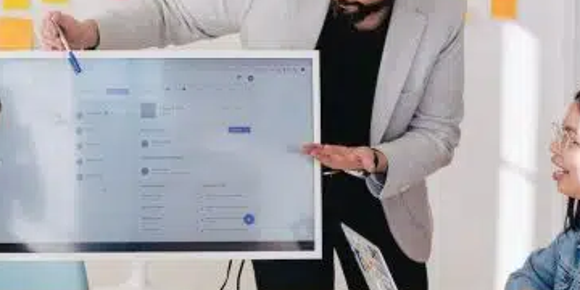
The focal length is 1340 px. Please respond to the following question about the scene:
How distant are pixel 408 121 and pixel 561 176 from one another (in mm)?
530

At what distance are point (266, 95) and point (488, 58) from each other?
1.66 metres

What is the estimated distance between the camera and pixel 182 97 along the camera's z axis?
2359mm

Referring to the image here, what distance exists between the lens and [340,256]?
9.08 ft

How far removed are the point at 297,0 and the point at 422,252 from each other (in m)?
0.58

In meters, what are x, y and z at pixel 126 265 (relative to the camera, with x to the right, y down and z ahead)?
(-0.47, 0.35, 3.85)

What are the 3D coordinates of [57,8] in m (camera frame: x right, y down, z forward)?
(-0.65, -0.38, 3.74)

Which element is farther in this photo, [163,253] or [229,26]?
[229,26]

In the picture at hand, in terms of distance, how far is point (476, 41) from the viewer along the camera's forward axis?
3913 millimetres

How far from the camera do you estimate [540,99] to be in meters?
3.95

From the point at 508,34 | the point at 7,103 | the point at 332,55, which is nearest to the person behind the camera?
the point at 7,103

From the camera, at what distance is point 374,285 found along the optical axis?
231 centimetres

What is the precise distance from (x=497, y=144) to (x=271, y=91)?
169 centimetres

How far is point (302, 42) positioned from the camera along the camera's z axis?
275 centimetres

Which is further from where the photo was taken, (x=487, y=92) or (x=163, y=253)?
(x=487, y=92)

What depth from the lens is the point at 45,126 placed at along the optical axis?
2326 millimetres

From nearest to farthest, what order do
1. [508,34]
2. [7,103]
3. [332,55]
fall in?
[7,103] → [332,55] → [508,34]

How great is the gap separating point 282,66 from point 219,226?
0.30 meters

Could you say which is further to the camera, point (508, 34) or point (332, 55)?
point (508, 34)

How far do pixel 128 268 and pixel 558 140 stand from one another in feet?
6.00

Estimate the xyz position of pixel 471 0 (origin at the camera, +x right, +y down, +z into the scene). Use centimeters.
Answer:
(52, -41, 390)

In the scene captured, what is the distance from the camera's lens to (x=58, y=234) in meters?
2.33

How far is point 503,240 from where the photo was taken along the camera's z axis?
3980 millimetres
